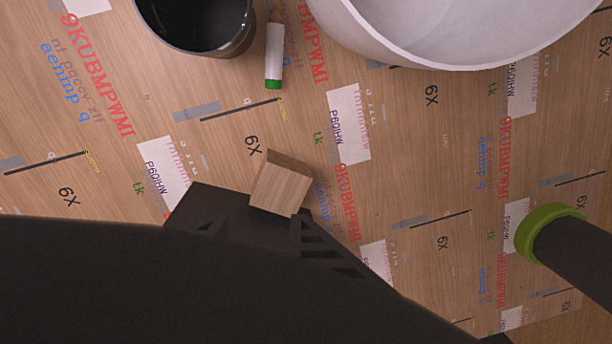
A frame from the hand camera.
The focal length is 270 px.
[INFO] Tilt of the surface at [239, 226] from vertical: 0°
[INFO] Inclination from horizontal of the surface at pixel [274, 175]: 0°
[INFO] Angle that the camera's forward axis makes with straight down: 22°
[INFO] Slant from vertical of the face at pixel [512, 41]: 3°
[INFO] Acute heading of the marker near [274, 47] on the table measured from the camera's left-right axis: 85°
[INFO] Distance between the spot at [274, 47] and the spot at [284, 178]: 117 mm
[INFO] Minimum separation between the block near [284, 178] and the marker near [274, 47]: 61 mm
